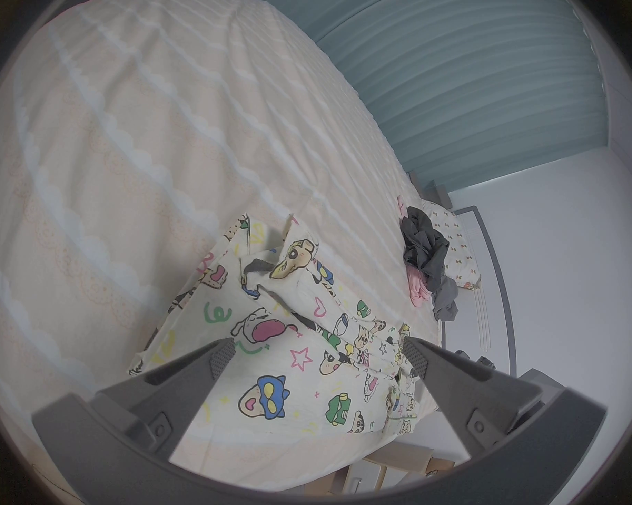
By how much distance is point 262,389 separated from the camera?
124 millimetres

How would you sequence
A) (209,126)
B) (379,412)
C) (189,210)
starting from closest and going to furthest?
1. (189,210)
2. (209,126)
3. (379,412)

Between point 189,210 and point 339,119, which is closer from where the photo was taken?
point 189,210

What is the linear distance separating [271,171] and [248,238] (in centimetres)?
10.0

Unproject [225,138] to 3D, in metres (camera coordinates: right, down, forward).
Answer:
(-0.100, -0.126, 0.164)

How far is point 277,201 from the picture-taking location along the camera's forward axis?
0.208 metres

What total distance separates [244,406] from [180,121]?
10.51 inches

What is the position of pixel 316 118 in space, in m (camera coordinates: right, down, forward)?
(0.000, -0.290, 0.331)

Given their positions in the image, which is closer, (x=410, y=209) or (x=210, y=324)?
(x=210, y=324)

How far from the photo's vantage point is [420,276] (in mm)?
528

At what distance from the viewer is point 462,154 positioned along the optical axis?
113.2 cm

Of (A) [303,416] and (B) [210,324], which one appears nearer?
(B) [210,324]

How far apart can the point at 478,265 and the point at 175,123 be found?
1533 mm

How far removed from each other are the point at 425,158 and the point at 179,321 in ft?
5.906

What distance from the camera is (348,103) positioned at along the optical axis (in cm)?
59.6

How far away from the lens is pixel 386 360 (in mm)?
297

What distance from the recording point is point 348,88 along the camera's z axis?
688mm

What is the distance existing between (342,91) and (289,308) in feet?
2.800

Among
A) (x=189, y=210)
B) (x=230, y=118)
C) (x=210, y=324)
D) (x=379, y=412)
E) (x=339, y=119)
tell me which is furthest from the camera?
(x=339, y=119)

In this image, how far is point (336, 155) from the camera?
351 millimetres

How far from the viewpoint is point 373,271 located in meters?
0.350

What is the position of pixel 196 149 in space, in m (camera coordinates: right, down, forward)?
(-0.116, -0.100, 0.139)

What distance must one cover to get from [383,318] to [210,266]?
33.1 cm
